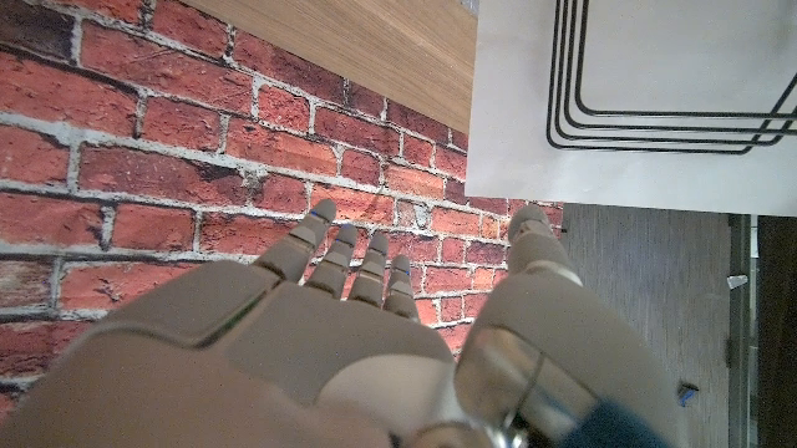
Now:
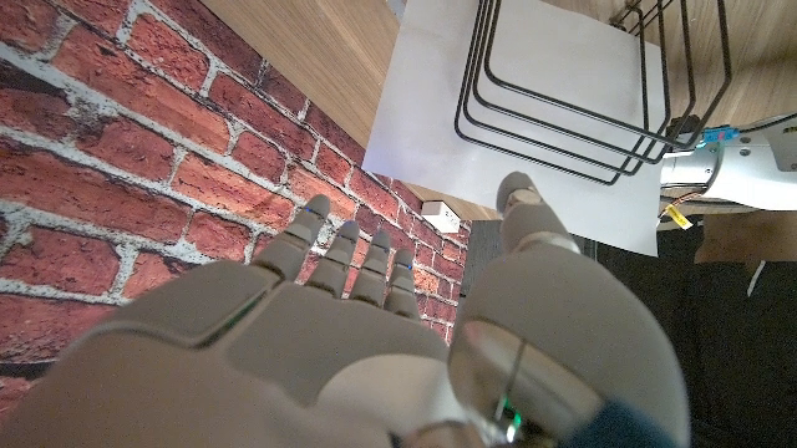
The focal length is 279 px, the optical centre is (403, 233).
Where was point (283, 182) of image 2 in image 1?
[382, 182]
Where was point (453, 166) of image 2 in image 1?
[551, 171]
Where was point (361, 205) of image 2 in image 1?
[448, 179]
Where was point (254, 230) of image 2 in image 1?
[370, 230]
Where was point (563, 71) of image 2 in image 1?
[673, 24]
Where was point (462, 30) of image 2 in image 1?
[542, 21]
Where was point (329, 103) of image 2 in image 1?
[405, 96]
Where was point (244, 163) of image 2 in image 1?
[351, 177]
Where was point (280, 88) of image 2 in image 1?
[362, 99]
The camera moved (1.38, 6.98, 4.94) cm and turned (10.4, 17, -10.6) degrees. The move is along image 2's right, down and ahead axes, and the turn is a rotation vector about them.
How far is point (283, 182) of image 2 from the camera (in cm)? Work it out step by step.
Match in image 1: (382, 182)
Lens distortion: small
Corrected for the turn = (382, 182) rotated by (-10.4, -17, 10.6) degrees = (301, 221)
Parallax in y = 221 - 182 = 39 px
Pixels from centre = 221 - 233 = -12 px
Depth = (focal length * move down - pixels from centre * move ahead) / parallax = (279 * 6.98 - (-12) * 4.94) / 39 = (1947.42 - (-59.28)) / 39 = 2006.7 / 39 = 51.5 cm
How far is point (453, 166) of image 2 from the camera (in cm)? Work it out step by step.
Match in image 1: (551, 171)
Lens distortion: small
Corrected for the turn = (551, 171) rotated by (-10.4, -17, 10.6) degrees = (459, 244)
Parallax in y = 244 - 166 = 78 px
Pixels from centre = 244 - 233 = 11 px
Depth = (focal length * move down - pixels from centre * move ahead) / parallax = (279 * 6.98 - 11 * 4.94) / 78 = (1947.42 - 54.34) / 78 = 1893.08 / 78 = 24.3 cm
